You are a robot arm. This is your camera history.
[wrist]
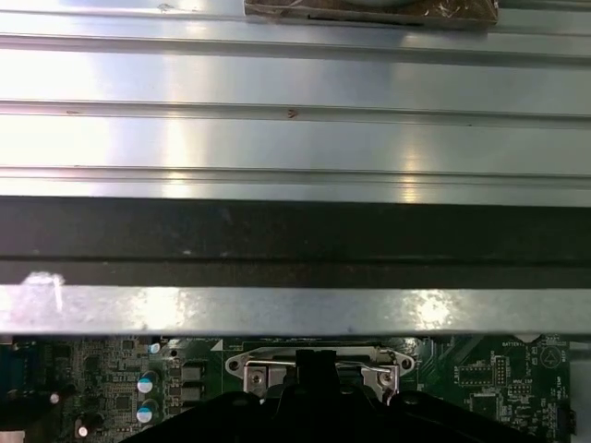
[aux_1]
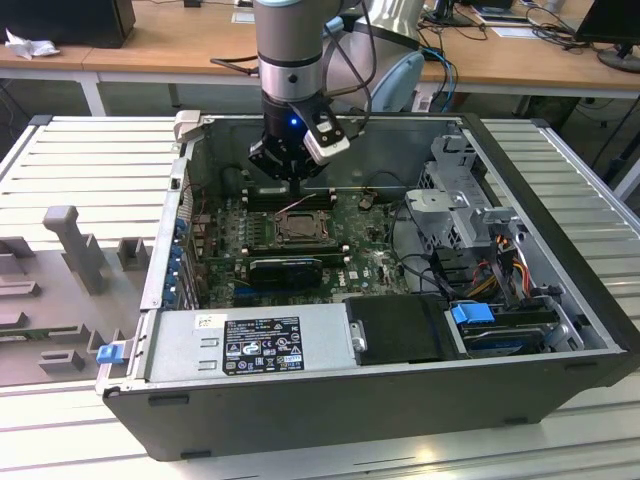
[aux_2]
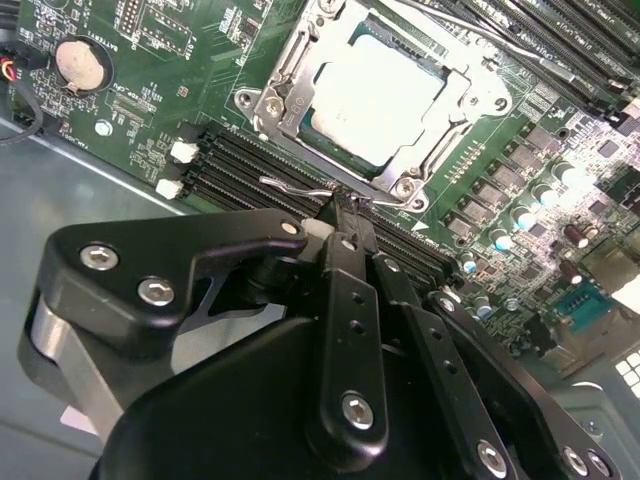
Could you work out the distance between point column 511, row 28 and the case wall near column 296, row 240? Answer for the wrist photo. 26.8 cm
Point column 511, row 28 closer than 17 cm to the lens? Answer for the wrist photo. no
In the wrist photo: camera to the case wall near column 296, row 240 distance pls 5.0 cm
